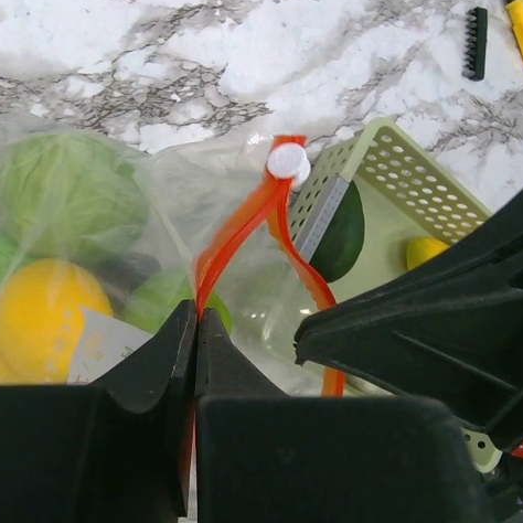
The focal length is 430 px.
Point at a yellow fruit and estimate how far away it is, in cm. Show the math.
Location: (39, 318)
Opposite edges: (11, 366), (80, 268)
Apparent size = √((80 - 11)² + (366 - 268)²) = 120 px
True size ≈ 6.8 cm
Depth = focal length × true size / apparent size = 430 × 6.8 / 120 = 24.4 cm
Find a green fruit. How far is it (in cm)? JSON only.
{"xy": [335, 257], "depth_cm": 36.5}
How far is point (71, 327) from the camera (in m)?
0.242
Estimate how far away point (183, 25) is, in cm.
36.5
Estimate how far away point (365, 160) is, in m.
0.400
